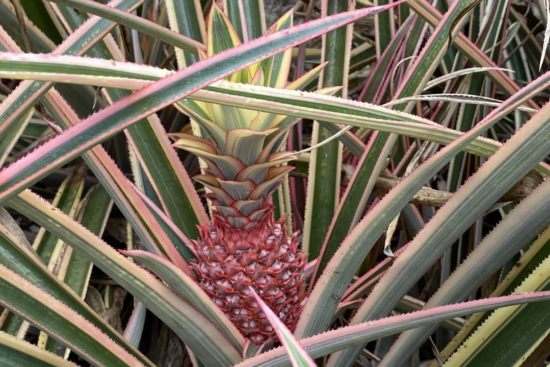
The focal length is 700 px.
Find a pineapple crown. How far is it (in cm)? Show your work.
Pixel: (239, 135)
Opposite edges: (220, 9), (239, 227)
Size in the image = √((239 - 220)² + (227 - 9)²) = 219 px
Actual size ≈ 16.9 cm
Depth = focal length · actual size / size in the image = 700 · 16.9 / 219 = 54.0 cm
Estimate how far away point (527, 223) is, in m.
0.53
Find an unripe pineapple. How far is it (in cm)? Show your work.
Pixel: (246, 197)
Opposite edges: (216, 7), (258, 342)
Size in the image = √((258 - 216)² + (342 - 7)²) = 338 px
Actual size ≈ 28.0 cm
Depth = focal length · actual size / size in the image = 700 · 28.0 / 338 = 58.0 cm
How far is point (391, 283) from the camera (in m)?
0.55
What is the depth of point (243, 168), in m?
0.54
